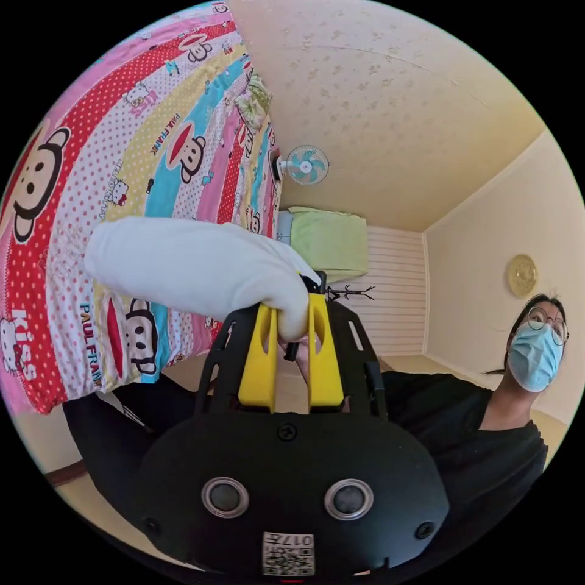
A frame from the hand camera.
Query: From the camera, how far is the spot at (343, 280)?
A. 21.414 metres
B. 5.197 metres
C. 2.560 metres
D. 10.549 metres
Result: C. 2.560 metres
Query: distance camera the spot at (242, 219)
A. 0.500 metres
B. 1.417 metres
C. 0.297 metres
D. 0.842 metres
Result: D. 0.842 metres
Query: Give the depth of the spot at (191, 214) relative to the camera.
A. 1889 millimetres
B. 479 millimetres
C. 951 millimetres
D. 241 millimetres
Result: B. 479 millimetres
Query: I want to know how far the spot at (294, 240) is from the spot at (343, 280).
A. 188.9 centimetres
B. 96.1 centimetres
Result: B. 96.1 centimetres
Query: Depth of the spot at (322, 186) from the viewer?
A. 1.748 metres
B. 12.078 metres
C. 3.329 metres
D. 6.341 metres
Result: A. 1.748 metres
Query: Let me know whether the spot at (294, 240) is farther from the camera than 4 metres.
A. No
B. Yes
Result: A. No
